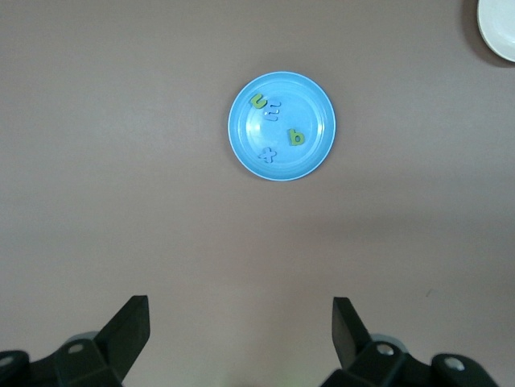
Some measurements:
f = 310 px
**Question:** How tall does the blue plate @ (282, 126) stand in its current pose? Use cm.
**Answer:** 2.1 cm

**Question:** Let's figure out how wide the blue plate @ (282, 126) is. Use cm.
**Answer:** 19.8 cm

